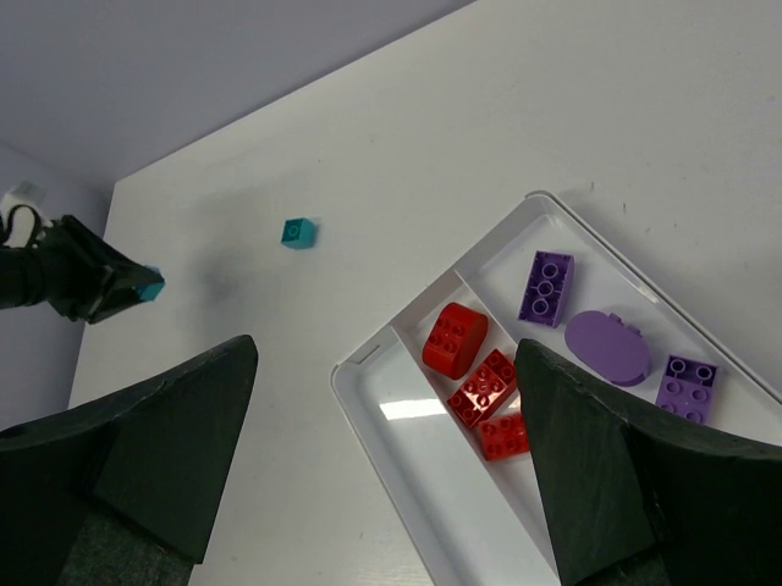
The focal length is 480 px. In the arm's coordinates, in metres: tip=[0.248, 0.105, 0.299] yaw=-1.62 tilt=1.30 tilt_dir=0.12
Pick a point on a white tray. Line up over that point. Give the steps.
White tray: at (471, 512)
Where the gripper would land: (585, 430)
Gap right in the picture: about -0.097 m
Gap up in the picture: about -0.061 m
Picture right, in the arm's axes = (cos(yaw), sin(yaw)) = (cos(-1.62), sin(-1.62)) = (-0.049, -0.999)
Picture up, in the arm's axes = (-sin(yaw), cos(yaw)) = (0.999, -0.049)
Move = gap right * picture right + gap up * picture up = -0.097 * (-0.049, -0.999) + (-0.061) * (0.999, -0.049) = (-0.056, 0.100) m
Target = tip + move = (0.248, 0.105) + (-0.056, 0.100) = (0.192, 0.205) m
Distance to move = sqrt((-0.056)^2 + 0.100^2) = 0.115 m
Lined up already (within 0.02 m)? 0.115 >= 0.02, so no
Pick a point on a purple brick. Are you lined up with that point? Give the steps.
Purple brick: at (544, 302)
Where the gripper would land: (585, 430)
Gap right in the picture: about -0.013 m
Gap up in the picture: about 0.099 m
Picture right, in the arm's axes = (cos(yaw), sin(yaw)) = (cos(-1.62), sin(-1.62)) = (-0.049, -0.999)
Picture up, in the arm's axes = (-sin(yaw), cos(yaw)) = (0.999, -0.049)
Move = gap right * picture right + gap up * picture up = -0.013 * (-0.049, -0.999) + 0.099 * (0.999, -0.049) = (0.100, 0.008) m
Target = tip + move = (0.248, 0.105) + (0.100, 0.008) = (0.348, 0.113) m
Distance to move = sqrt(0.100^2 + 0.008^2) = 0.100 m
Lined up (within 0.02 m)? 0.100 >= 0.02, so no
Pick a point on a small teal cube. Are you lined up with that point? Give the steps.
Small teal cube: at (299, 231)
Where the gripper would land: (585, 430)
Gap right in the picture: about -0.286 m
Gap up in the picture: about 0.238 m
Picture right, in the arm's axes = (cos(yaw), sin(yaw)) = (cos(-1.62), sin(-1.62)) = (-0.049, -0.999)
Picture up, in the arm's axes = (-sin(yaw), cos(yaw)) = (0.999, -0.049)
Move = gap right * picture right + gap up * picture up = -0.286 * (-0.049, -0.999) + 0.238 * (0.999, -0.049) = (0.252, 0.274) m
Target = tip + move = (0.248, 0.105) + (0.252, 0.274) = (0.500, 0.379) m
Distance to move = sqrt(0.252^2 + 0.274^2) = 0.372 m
Lined up (within 0.02 m)? 0.372 >= 0.02, so no
